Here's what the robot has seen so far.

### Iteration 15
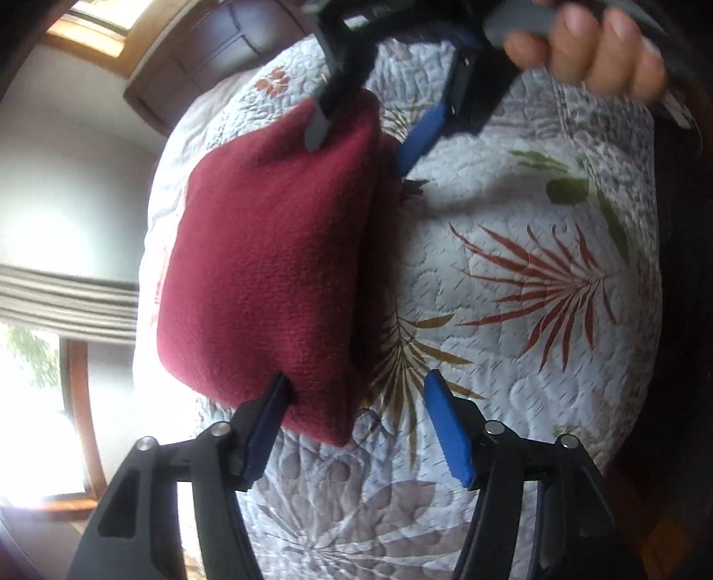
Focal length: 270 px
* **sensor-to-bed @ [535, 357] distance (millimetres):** 126
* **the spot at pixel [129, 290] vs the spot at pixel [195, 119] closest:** spot at pixel [195, 119]
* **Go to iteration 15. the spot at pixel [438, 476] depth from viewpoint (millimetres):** 128
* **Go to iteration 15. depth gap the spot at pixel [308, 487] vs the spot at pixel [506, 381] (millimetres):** 31

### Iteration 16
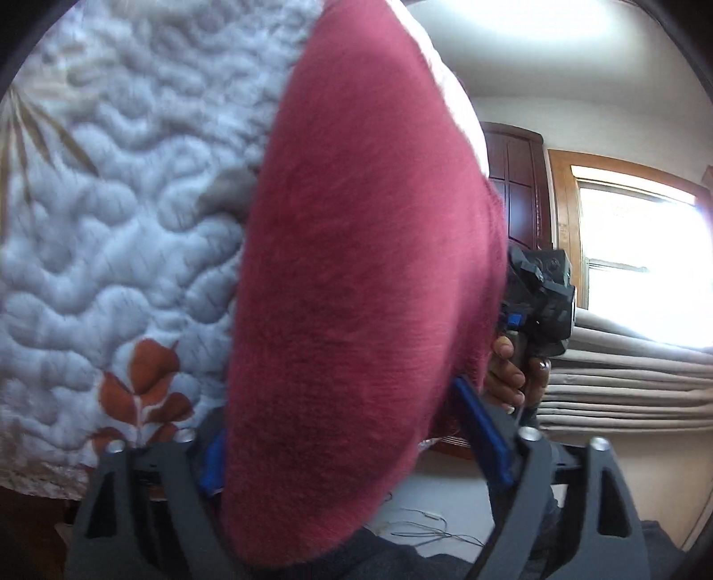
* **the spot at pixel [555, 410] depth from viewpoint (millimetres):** 834
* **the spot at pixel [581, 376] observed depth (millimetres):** 817
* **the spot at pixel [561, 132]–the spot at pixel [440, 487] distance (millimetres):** 2205
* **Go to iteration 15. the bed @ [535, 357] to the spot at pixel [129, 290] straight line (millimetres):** 1752
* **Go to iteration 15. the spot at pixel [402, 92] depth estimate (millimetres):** 247
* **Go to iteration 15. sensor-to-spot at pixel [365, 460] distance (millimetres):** 151
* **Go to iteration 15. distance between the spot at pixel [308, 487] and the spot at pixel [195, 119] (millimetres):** 1010
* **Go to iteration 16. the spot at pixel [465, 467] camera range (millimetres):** 1118
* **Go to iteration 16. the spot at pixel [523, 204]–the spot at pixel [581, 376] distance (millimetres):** 831
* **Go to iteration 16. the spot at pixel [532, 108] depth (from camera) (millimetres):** 1241
